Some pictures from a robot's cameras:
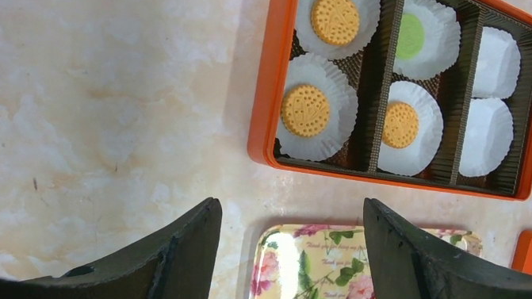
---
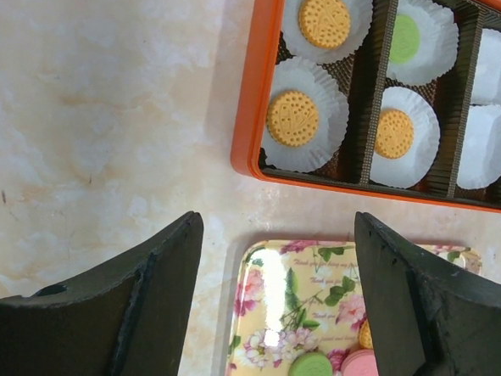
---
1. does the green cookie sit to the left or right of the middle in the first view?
right
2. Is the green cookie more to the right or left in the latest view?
right
